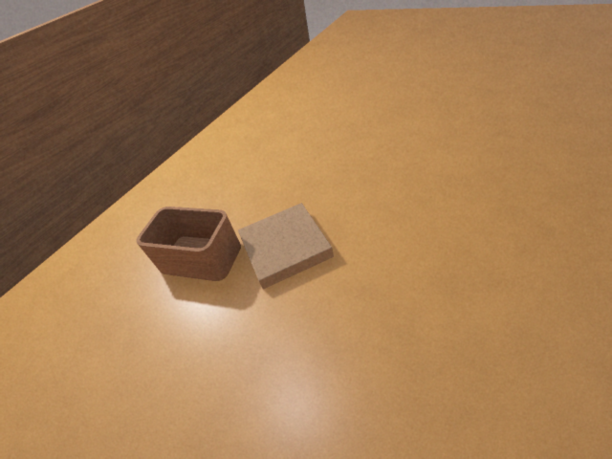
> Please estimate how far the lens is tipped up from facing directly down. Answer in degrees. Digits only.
44
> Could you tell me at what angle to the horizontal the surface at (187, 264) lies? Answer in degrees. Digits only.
90
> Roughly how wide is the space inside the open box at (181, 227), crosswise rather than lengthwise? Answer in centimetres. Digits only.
7.6
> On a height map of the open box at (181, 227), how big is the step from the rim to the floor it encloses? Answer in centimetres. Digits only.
7.2
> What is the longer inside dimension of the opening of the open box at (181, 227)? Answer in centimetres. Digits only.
12.3
